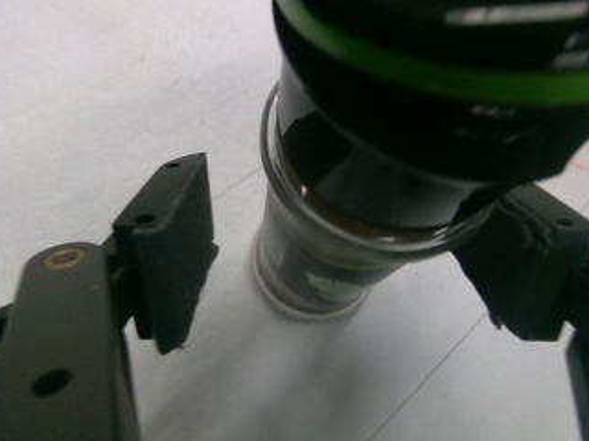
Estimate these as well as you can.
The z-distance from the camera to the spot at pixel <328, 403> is 12.1cm.
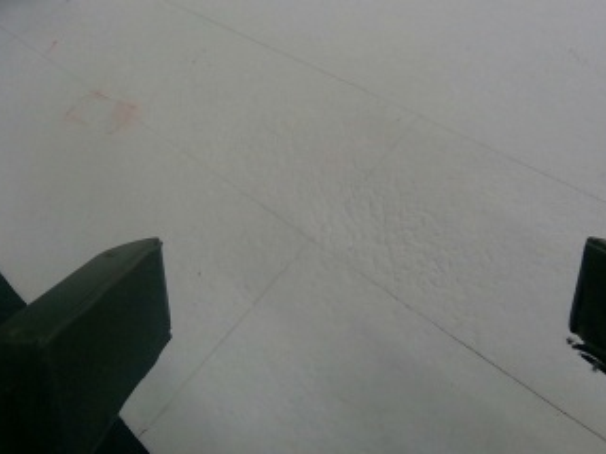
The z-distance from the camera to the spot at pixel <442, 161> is 20.6cm.
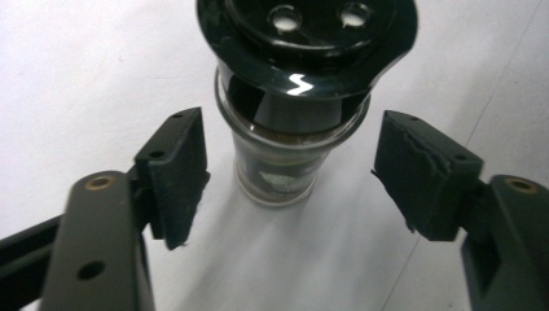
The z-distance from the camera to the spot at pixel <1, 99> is 15.5cm.
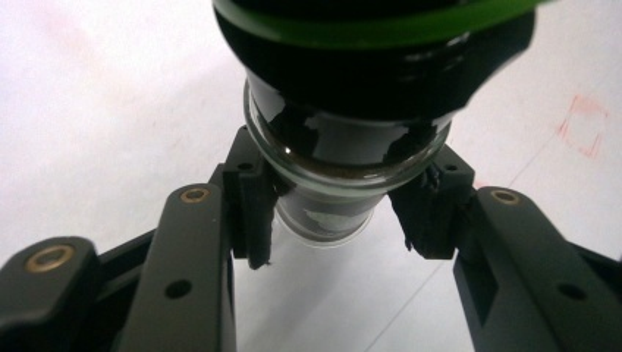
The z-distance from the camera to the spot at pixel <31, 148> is 16.2cm.
